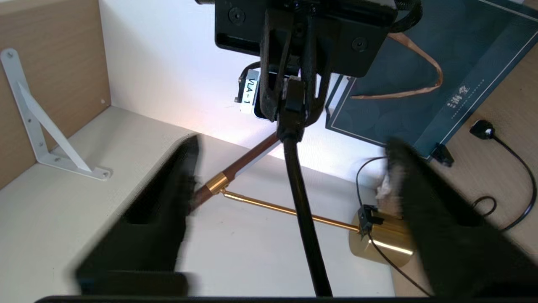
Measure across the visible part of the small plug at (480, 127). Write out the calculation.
Actual span ≈ 3.7 cm
Edge pixels: (473, 124), (493, 134)
Span in the image = sqrt((493 - 473)^2 + (134 - 124)^2) = 22 px
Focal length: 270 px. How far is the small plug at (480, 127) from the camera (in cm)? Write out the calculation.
Depth = focal length * actual span / span in the image = 270 * 3.7 / 22 = 45.4 cm
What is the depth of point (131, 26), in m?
0.643
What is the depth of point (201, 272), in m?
0.536
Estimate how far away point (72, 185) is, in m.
0.587
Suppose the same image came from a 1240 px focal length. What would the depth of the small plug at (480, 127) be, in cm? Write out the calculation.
Depth = focal length * actual span / span in the image = 1240 * 3.7 / 22 = 208.5 cm
